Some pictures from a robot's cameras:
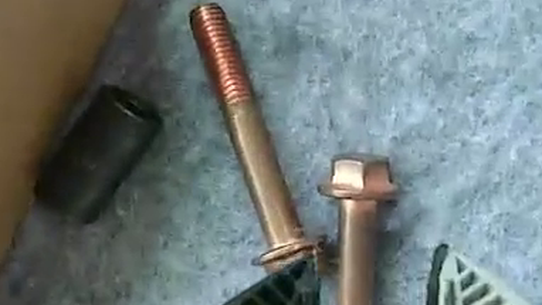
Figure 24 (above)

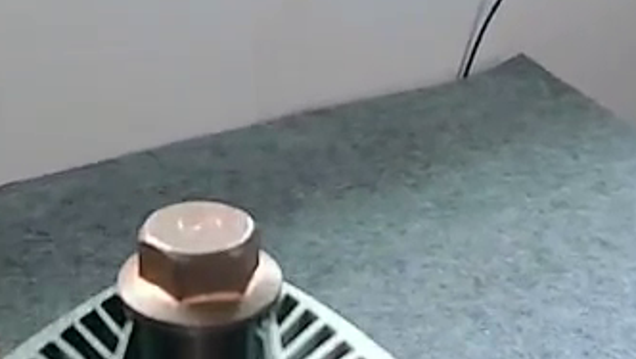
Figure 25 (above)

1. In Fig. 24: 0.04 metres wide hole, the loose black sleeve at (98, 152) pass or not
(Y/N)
Y.
